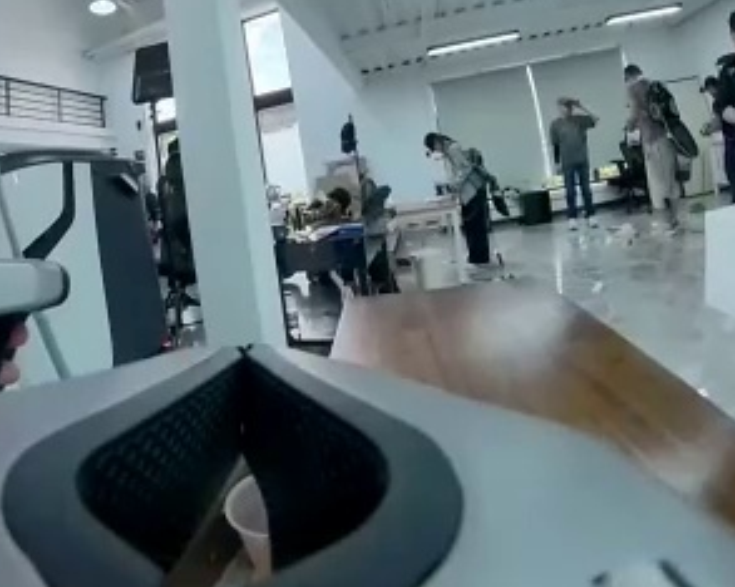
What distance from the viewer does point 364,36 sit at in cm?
400.3

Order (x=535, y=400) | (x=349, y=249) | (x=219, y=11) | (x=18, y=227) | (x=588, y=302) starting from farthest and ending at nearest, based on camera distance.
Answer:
(x=588, y=302) > (x=349, y=249) > (x=219, y=11) > (x=18, y=227) > (x=535, y=400)

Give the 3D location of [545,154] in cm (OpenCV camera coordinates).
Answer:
(256.4, -175.3, 512.4)

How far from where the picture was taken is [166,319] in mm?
1404

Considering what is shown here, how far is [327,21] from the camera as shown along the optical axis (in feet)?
10.582

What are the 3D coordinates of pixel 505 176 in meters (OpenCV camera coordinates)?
(1.998, -1.522, 5.318)

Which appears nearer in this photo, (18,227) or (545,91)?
(18,227)

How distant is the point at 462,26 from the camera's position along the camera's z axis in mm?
3877

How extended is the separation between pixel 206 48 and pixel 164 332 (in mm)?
1115

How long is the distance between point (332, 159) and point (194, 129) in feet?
14.989

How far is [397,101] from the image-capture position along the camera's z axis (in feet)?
16.712

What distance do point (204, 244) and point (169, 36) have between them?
82.7 centimetres

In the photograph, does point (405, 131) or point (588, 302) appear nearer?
point (588, 302)

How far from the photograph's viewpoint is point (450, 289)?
1283 mm

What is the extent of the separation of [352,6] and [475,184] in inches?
87.43

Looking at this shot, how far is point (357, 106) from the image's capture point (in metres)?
5.190

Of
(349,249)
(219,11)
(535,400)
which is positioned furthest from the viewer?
(349,249)

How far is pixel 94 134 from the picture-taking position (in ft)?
17.811

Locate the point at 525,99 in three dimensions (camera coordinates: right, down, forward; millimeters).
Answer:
(2346, -2497, 4905)

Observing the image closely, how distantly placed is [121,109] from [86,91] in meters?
1.276

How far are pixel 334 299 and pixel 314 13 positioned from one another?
8.283ft

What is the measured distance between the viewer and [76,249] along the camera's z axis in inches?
38.64

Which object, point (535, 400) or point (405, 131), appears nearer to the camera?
point (535, 400)
